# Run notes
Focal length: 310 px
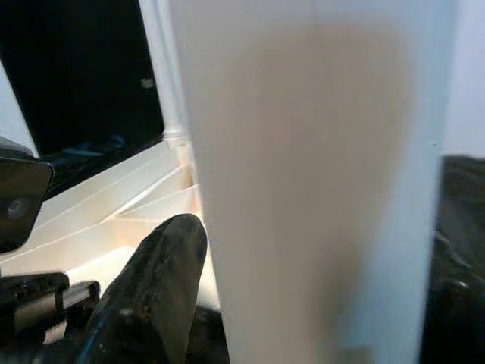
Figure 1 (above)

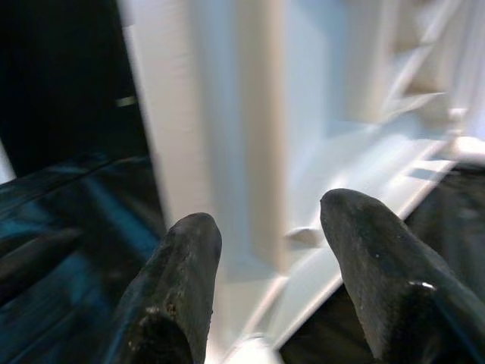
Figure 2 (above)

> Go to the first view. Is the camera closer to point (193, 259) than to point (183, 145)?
Yep
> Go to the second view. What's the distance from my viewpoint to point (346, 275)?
Roughly 0.085 meters from the viewpoint.
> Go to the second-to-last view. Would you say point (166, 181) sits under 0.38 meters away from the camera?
Nope
